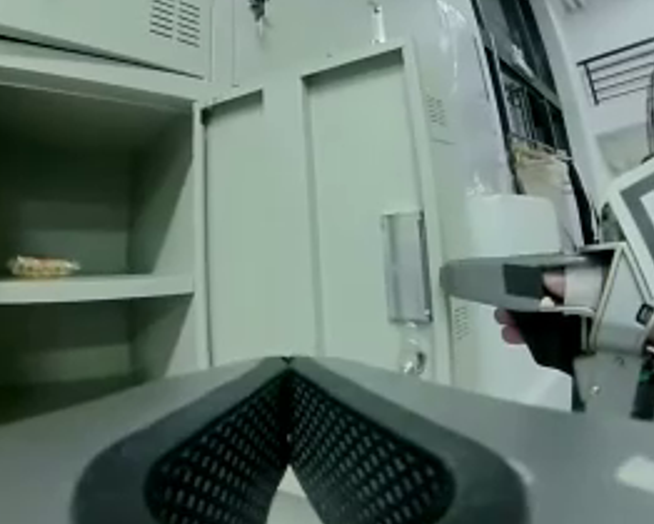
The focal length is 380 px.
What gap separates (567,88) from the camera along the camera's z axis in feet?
14.993

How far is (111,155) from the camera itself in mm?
680

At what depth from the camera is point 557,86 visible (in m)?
4.652

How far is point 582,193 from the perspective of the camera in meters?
2.338

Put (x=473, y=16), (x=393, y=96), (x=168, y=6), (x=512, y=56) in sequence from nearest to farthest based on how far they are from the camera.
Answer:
1. (x=393, y=96)
2. (x=168, y=6)
3. (x=473, y=16)
4. (x=512, y=56)

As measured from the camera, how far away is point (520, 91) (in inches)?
137.22

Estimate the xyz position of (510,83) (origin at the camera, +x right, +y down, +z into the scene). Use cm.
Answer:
(187.0, -170.2, 329.4)

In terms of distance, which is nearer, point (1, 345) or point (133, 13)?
point (133, 13)

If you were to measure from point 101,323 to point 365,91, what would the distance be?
26.68 inches

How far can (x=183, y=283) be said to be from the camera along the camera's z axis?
1.393 feet

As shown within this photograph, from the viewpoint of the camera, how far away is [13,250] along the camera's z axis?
0.570 meters

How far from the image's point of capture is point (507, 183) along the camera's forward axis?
7.078 feet

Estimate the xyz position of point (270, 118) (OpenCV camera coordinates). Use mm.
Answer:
(-56, -144, 356)

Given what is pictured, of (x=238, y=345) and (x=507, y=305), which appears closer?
(x=507, y=305)

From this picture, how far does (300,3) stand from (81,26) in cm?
35.4

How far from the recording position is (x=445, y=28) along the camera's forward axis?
95.9 centimetres

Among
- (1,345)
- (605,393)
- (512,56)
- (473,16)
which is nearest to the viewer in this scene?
(605,393)

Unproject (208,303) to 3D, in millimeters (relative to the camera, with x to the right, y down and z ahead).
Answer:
(-130, 48, 408)

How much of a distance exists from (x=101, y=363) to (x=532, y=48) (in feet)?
18.809

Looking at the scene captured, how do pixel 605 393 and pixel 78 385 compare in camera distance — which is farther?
pixel 78 385

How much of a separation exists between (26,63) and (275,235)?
0.307 m

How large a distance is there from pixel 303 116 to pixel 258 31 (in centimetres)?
22.6

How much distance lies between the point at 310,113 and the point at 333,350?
226 mm
